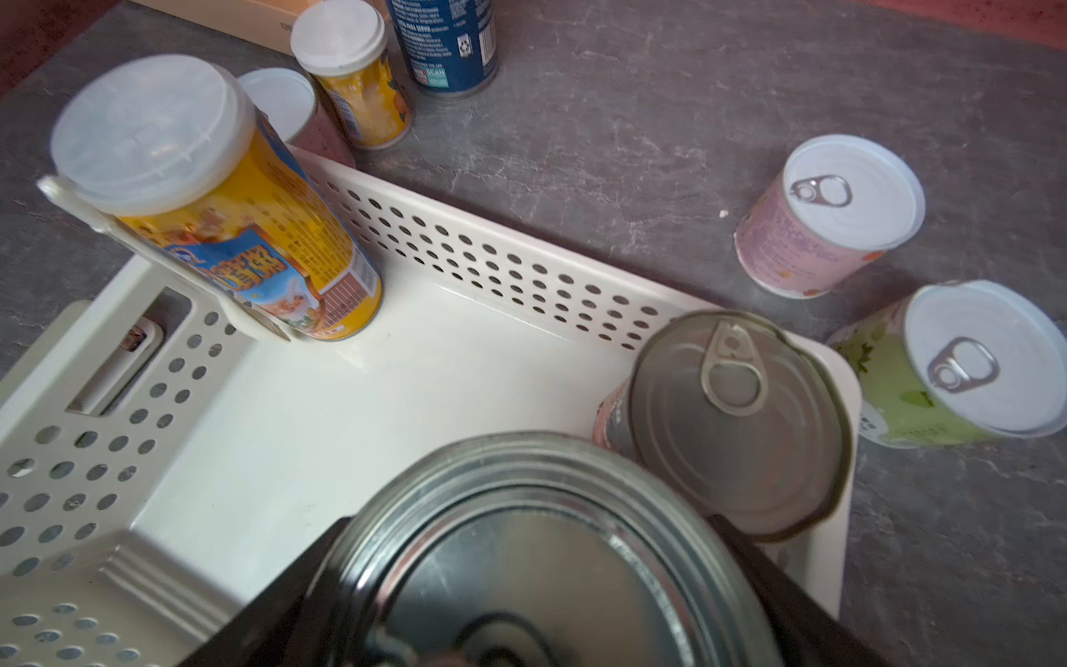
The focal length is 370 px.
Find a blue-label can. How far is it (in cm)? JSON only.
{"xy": [446, 31], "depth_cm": 28.6}
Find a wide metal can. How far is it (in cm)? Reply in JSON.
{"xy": [728, 415], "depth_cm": 13.0}
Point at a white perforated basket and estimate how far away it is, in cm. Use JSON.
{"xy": [168, 501], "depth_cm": 22.5}
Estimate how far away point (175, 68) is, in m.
0.145
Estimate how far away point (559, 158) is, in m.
0.310
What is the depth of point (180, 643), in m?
0.195
